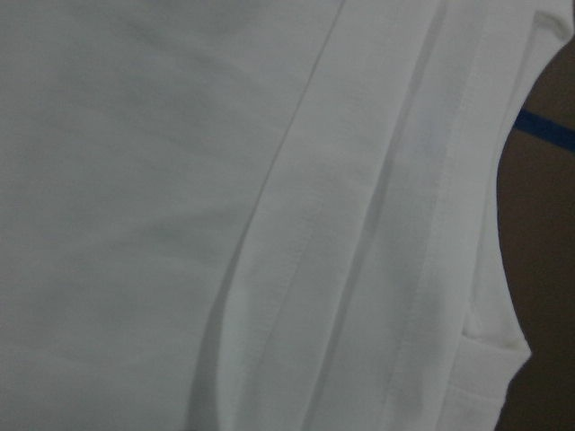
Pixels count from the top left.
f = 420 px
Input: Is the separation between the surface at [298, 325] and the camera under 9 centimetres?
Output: Nope
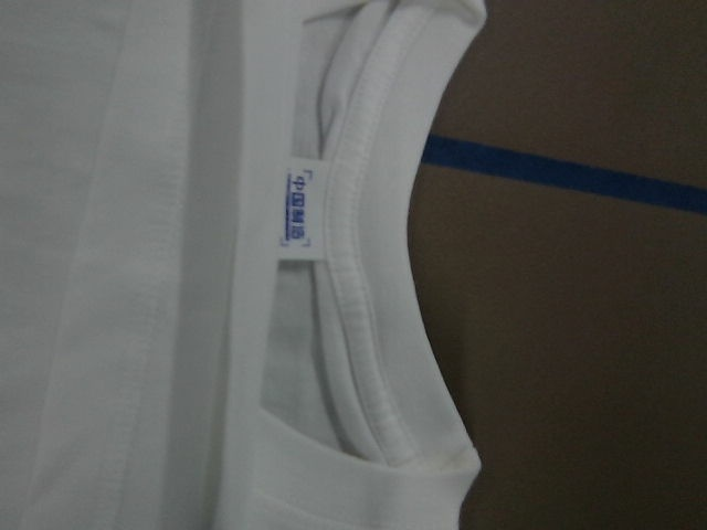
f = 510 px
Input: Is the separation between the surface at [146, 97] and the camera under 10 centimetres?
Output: Nope
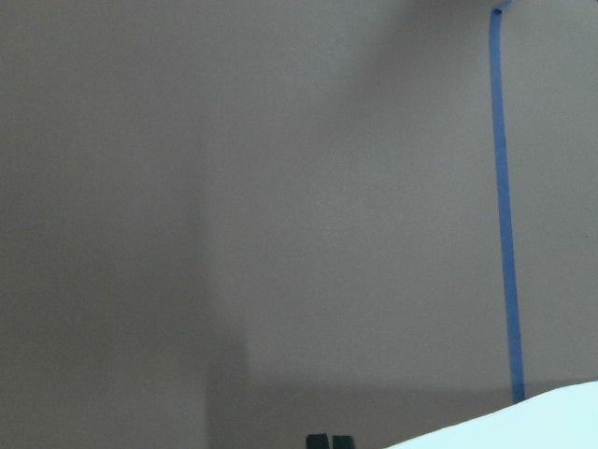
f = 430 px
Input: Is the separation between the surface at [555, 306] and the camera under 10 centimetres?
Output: Nope
